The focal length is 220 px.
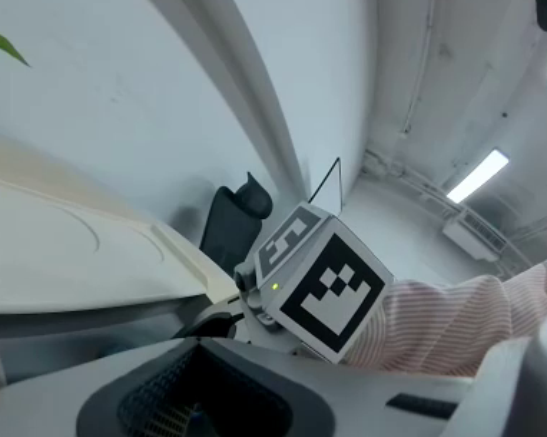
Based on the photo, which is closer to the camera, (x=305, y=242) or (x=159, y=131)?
(x=305, y=242)

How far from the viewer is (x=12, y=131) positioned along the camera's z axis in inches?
11.15

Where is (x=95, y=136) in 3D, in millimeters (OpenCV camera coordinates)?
(-559, -285, 522)

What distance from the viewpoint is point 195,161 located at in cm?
98.4

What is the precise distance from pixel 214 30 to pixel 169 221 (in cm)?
91.2

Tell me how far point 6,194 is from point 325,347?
268 millimetres

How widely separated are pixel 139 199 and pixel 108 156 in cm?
25.7

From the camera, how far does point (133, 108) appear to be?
0.596 metres

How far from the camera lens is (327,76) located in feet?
4.401

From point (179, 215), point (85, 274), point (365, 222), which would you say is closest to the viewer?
point (85, 274)

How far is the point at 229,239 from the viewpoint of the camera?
3.791ft

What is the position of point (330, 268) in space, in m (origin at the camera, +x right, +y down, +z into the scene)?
(0.032, 0.027, 0.122)

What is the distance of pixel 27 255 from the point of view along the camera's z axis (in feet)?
0.258

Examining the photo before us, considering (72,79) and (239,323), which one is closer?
(239,323)

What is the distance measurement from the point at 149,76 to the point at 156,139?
245 mm

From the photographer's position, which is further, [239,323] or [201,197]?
[201,197]

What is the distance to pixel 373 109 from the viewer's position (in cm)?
295.4

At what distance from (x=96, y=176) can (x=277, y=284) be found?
31.31 inches

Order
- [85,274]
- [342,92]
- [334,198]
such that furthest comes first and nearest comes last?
1. [334,198]
2. [342,92]
3. [85,274]

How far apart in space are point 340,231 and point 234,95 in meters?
1.060

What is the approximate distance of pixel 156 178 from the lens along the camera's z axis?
2.738 ft

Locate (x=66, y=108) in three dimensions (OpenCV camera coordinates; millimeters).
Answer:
(-568, -345, 400)

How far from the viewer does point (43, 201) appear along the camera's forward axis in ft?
0.427
